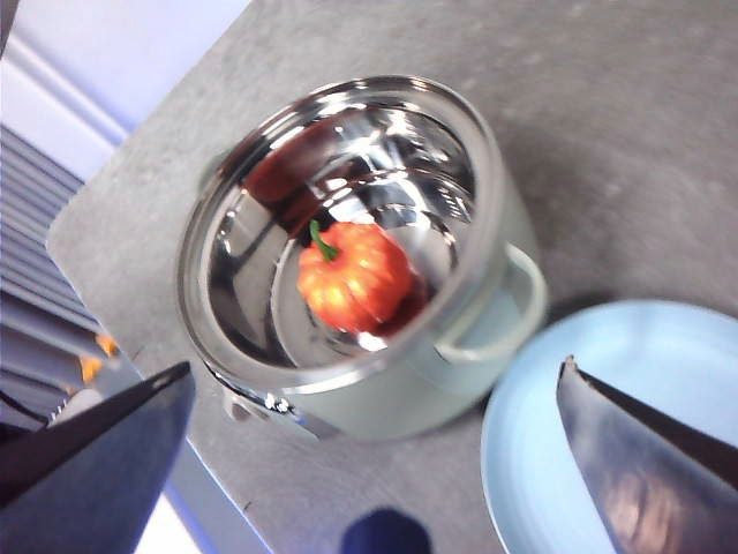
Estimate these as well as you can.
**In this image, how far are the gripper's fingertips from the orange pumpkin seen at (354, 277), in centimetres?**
About 21.9 centimetres straight-line.

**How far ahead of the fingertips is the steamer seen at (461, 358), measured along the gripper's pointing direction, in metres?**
Approximately 0.128 metres.

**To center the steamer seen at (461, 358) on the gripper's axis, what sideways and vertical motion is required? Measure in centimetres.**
To line the gripper up with the steamer seen at (461, 358) in its own frame, it should move 4.5 centimetres right and 6.9 centimetres down.

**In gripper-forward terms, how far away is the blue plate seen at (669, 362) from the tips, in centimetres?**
Approx. 17.9 centimetres.

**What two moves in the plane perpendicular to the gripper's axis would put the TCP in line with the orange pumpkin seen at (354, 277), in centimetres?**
Aligning the claw with the orange pumpkin seen at (354, 277) in gripper coordinates takes 1.5 centimetres left and 5.6 centimetres down.

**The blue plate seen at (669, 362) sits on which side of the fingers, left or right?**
Pretty sure it's right.

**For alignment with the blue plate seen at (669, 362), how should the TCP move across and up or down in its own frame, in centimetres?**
Aligning the claw with the blue plate seen at (669, 362) in the end effector's frame takes 18.9 centimetres right and 10.3 centimetres down.

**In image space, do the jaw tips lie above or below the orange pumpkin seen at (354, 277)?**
In the camera image, the jaw tips are below the orange pumpkin seen at (354, 277).

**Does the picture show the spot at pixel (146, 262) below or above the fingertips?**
In the picture, the spot at pixel (146, 262) is above the fingertips.

